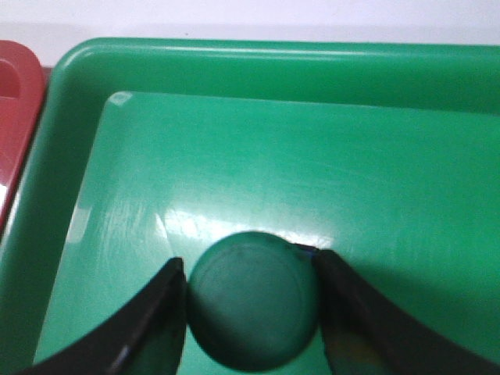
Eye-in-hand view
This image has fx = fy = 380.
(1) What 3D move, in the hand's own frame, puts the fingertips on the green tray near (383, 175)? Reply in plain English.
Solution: I'd say 60 mm to the right, 11 mm up and 66 mm forward.
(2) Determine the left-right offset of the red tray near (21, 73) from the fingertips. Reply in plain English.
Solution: Around 126 mm to the left.
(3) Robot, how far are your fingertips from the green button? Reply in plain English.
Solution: approx 20 mm
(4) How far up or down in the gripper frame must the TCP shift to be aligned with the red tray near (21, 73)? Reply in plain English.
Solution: For the arm to point straight at the red tray near (21, 73), its up/down shift in the gripper frame is 51 mm up.
